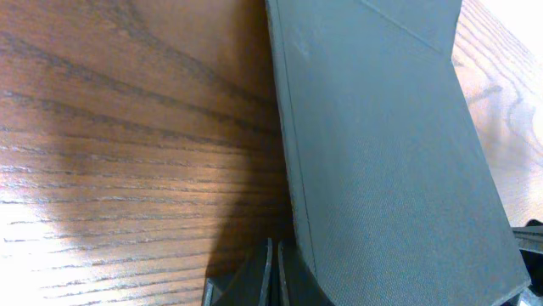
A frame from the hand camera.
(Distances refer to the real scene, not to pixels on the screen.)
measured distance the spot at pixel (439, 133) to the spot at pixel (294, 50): 12.3 centimetres.
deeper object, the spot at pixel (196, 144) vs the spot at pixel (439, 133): The spot at pixel (439, 133).
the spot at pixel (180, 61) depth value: 11.8 centimetres.
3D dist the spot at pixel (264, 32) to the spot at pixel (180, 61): 4.6 centimetres.
